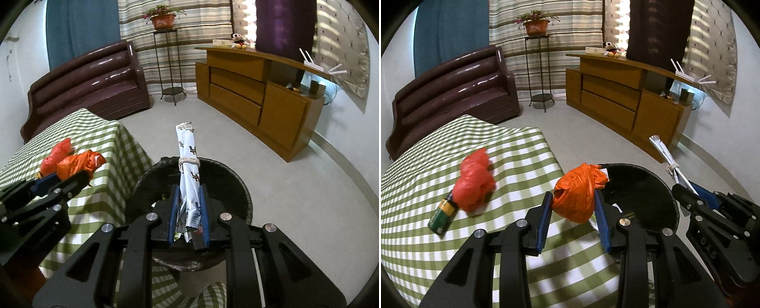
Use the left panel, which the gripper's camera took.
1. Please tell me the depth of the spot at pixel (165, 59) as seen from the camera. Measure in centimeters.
about 162.8 centimetres
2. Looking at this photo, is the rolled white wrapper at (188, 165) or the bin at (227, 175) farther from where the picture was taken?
the bin
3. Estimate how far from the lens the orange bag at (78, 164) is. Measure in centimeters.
about 11.9 centimetres
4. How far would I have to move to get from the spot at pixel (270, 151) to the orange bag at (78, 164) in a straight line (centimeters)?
about 116.1 centimetres
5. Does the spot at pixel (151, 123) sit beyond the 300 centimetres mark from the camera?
no
